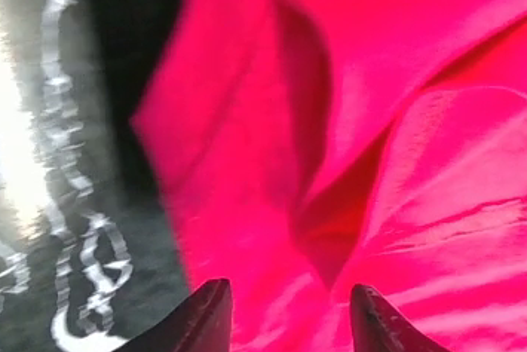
* **fingertip distance (the red cloth at (465, 89)):** 7.2 cm
